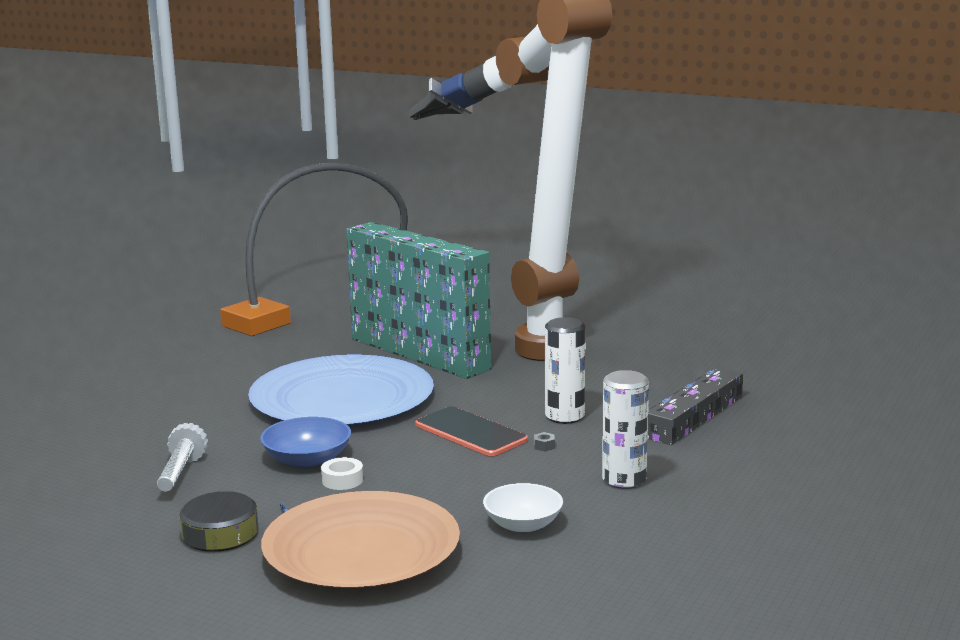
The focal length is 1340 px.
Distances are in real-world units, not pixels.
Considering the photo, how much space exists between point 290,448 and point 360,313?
0.403 meters

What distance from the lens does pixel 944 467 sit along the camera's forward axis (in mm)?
1630

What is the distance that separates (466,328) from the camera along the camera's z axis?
6.252ft

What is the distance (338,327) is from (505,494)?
27.18 inches

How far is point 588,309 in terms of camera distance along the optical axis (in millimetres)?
2213

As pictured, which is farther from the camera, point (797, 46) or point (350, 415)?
point (797, 46)

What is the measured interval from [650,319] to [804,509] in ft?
2.197

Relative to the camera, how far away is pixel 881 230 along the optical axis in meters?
2.629

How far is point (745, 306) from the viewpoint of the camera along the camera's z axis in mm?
2212

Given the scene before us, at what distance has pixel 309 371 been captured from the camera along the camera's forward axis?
194.3cm

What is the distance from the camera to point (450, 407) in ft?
5.951

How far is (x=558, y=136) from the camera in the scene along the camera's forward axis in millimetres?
1865

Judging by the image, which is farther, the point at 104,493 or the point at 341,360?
the point at 341,360

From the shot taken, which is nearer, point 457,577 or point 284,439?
point 457,577

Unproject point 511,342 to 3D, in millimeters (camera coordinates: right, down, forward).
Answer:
(49, 35, 2072)

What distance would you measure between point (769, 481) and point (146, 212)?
5.599 feet

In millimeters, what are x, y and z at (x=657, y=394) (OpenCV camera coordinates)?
(247, 104, 1864)
